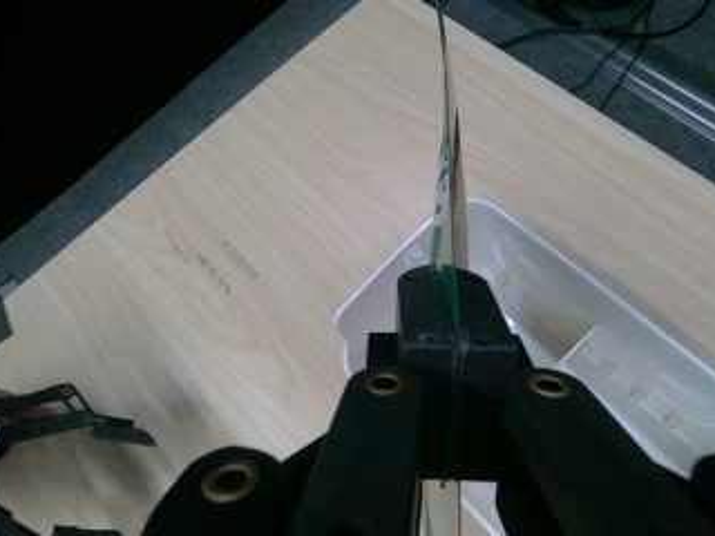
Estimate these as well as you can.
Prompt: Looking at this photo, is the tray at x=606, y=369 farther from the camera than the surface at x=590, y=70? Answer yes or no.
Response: No

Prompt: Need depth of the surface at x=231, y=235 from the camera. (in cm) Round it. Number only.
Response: 44

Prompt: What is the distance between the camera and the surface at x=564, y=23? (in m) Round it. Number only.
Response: 1.20

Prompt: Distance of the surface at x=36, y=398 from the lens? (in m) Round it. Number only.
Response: 0.32

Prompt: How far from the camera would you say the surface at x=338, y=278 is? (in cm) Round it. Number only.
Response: 41

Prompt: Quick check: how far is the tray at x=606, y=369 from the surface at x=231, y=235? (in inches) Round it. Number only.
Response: 13

